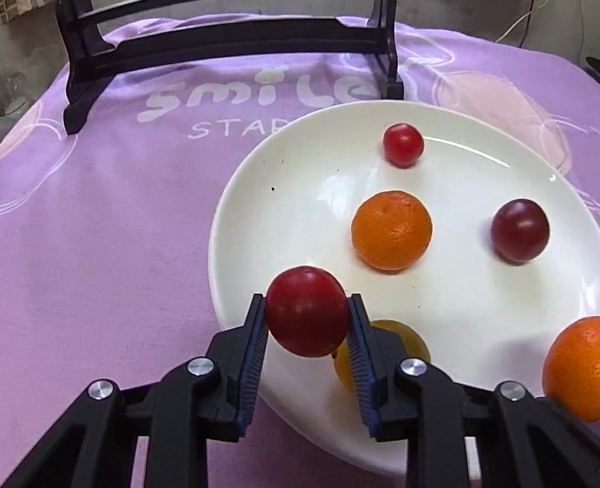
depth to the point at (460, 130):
23.3cm
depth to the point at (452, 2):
71.3cm
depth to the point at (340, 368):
13.1cm
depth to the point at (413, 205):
16.7cm
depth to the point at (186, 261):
19.4cm
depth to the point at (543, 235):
16.2cm
